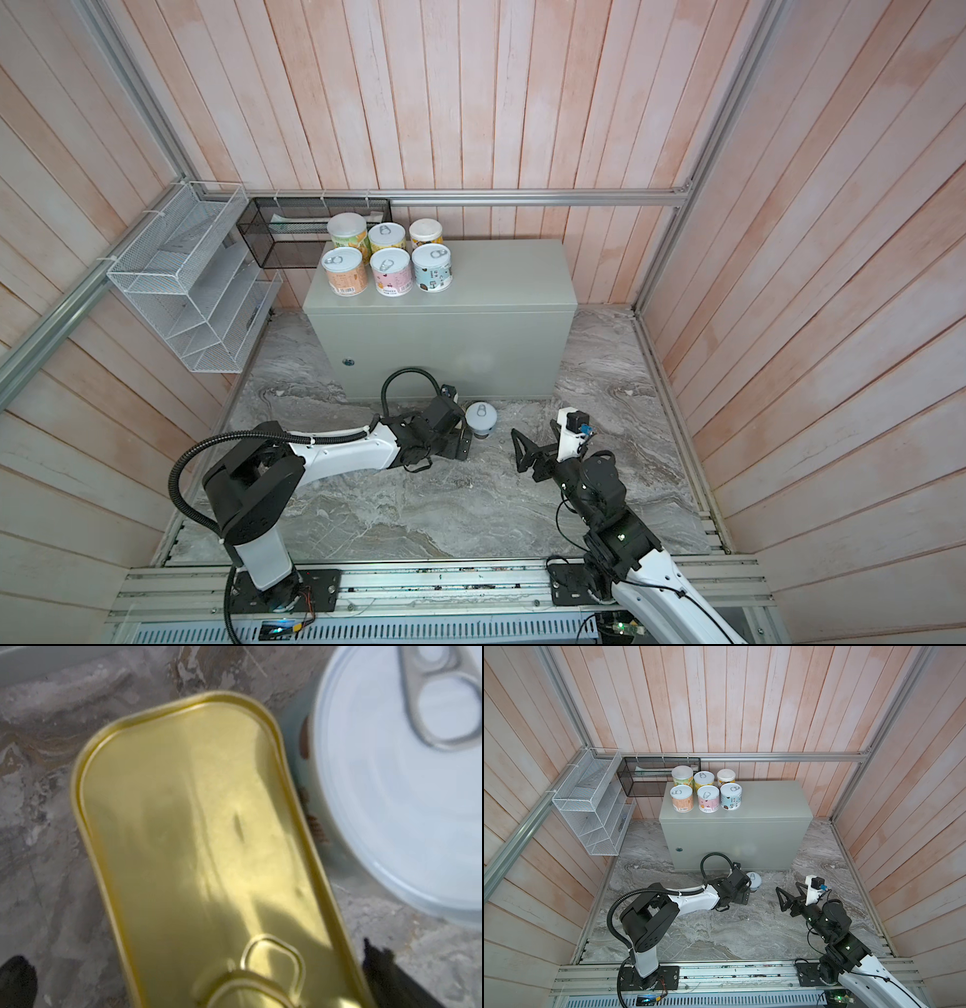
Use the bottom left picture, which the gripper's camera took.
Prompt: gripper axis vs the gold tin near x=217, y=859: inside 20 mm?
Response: nope

